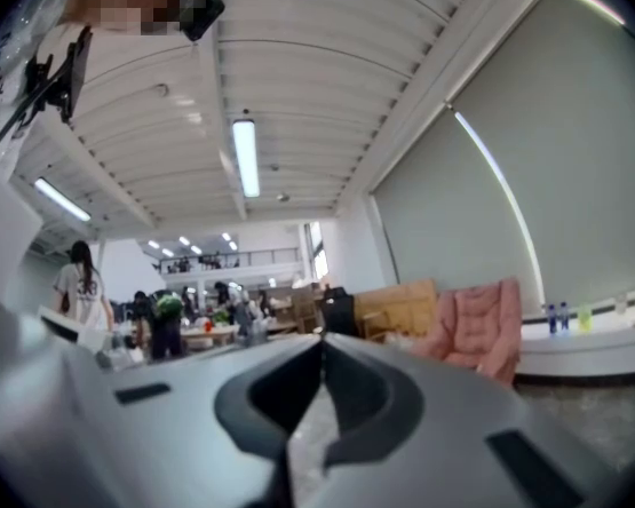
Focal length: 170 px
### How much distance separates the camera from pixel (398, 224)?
About 2.14m

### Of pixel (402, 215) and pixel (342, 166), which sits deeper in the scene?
Pixel (342, 166)

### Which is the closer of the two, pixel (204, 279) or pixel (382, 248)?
Pixel (382, 248)

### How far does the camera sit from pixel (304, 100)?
About 1.35m

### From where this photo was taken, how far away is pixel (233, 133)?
About 1.25m

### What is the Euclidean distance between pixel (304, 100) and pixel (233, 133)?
About 0.77m

